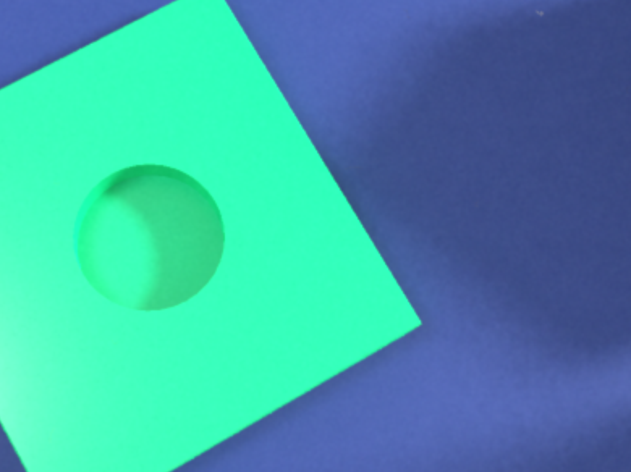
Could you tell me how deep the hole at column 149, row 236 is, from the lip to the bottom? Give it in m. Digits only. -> 0.011
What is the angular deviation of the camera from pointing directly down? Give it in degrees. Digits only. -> 15
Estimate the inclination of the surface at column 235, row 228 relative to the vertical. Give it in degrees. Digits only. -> 90
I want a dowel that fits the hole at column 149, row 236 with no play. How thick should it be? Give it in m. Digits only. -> 0.042
